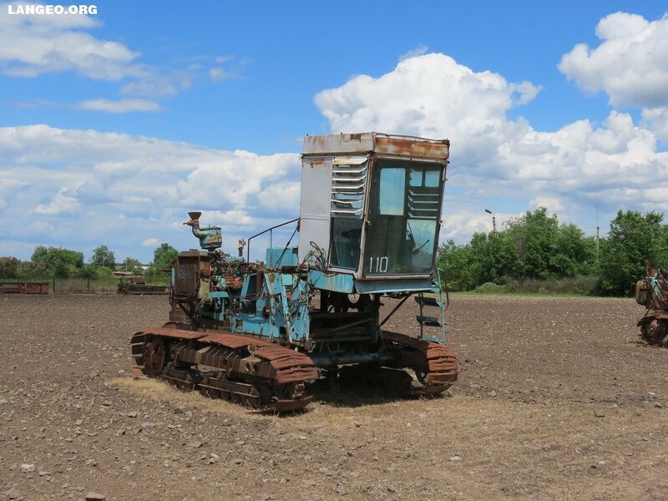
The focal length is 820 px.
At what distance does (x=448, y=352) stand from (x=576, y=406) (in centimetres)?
220

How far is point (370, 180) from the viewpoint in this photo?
12133mm

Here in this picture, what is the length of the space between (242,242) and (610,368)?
327 inches

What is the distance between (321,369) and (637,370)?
6.98m

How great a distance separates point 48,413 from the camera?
1138 centimetres

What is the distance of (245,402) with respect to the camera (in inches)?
488

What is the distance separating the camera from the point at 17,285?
167 ft

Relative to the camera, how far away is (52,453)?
9.20 m

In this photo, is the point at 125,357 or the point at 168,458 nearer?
the point at 168,458

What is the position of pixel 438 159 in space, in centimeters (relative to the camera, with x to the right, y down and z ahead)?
(165, -144, 1285)

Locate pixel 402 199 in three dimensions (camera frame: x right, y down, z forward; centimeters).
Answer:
(107, -80, 1265)

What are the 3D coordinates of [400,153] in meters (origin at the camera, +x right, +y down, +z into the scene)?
(1.01, -1.48, 12.39)

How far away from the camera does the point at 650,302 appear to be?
73.4 feet

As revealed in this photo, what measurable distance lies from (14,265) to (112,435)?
63514mm

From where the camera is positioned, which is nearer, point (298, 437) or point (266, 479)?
point (266, 479)

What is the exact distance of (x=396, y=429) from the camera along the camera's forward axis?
1110 cm

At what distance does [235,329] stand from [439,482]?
647cm

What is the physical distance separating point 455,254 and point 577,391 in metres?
61.9

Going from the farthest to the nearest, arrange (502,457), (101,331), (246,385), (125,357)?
(101,331)
(125,357)
(246,385)
(502,457)

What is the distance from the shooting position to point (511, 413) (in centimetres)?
1209

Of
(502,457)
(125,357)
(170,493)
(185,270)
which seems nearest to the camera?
(170,493)

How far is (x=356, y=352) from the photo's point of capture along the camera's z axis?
13.7 m

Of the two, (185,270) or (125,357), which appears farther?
(125,357)
